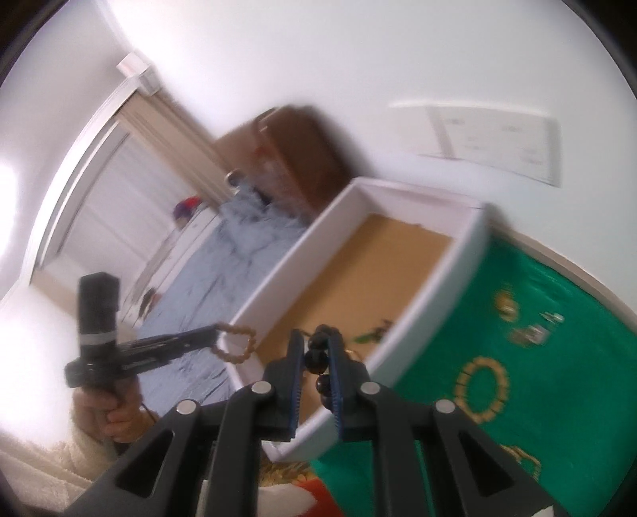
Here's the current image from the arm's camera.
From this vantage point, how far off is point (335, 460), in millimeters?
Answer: Maybe 308 millimeters.
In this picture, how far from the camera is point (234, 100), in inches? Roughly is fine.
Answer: 32 inches or so.
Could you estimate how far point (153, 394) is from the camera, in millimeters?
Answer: Looks like 1320 millimeters.
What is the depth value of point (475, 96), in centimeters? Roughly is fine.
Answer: It's about 18 centimeters away.
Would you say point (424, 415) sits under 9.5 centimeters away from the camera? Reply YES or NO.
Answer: YES
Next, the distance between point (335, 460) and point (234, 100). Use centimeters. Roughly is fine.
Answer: 121 centimeters or so.
